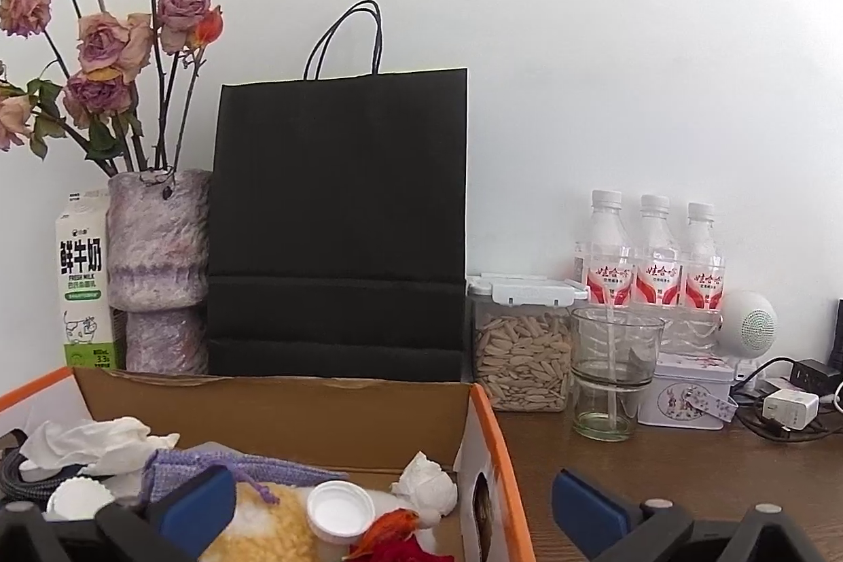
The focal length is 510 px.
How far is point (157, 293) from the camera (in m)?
0.478
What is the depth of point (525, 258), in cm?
55.4
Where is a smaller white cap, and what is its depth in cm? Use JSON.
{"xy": [698, 209], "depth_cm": 48.9}
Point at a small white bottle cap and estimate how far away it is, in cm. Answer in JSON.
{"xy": [339, 507], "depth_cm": 21.3}
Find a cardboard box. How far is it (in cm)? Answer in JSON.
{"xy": [359, 427], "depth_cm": 35.2}
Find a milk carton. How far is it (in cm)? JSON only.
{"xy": [90, 323], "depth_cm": 52.5}
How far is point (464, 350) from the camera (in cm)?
48.9
